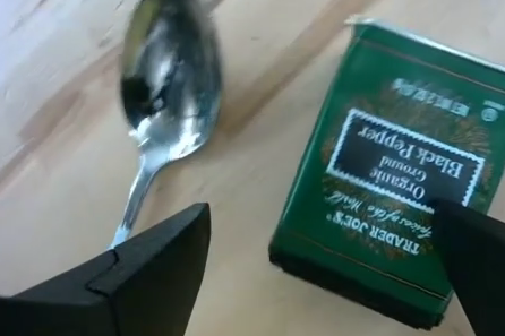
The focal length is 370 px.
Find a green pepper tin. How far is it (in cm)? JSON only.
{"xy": [417, 128], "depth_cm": 10.4}
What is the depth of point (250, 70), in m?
0.14
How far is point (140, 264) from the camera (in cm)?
6.8
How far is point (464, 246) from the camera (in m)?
0.09
